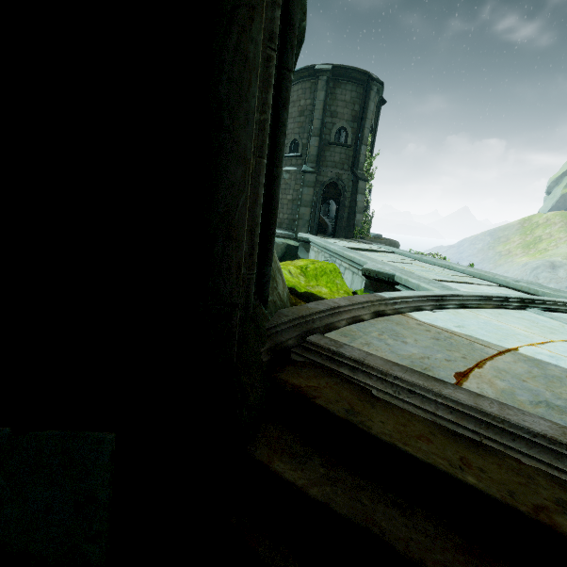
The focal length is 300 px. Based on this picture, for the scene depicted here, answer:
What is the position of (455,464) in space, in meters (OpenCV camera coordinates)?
(0.99, 1.05, 1.74)

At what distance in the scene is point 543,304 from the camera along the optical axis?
5579mm

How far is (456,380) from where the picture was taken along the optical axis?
2517mm

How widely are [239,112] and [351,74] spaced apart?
20.2 m

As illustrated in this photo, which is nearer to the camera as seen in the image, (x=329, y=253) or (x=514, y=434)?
(x=514, y=434)

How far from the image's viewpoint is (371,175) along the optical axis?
21.3 meters

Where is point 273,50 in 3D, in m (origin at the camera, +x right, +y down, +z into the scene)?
(-0.06, -1.57, 2.05)

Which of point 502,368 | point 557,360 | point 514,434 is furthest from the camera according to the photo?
point 557,360

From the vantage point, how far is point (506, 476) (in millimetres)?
1696

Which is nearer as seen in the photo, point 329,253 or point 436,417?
point 436,417

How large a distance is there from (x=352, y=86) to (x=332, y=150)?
3775 millimetres

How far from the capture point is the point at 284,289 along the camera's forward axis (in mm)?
3761

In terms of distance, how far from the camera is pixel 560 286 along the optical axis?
37938 millimetres

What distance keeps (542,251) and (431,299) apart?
5987cm

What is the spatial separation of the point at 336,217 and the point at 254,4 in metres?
19.0

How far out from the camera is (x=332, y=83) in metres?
18.2

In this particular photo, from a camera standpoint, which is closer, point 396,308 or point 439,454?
point 439,454

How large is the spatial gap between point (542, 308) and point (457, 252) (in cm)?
6976

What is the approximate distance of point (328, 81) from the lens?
1783cm

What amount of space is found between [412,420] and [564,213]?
75.3m

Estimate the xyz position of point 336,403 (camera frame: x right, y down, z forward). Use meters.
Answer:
(0.39, 0.87, 2.18)

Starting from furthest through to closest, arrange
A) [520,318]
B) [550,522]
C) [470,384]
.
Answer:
[520,318], [470,384], [550,522]

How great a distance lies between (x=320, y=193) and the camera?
63.0 ft
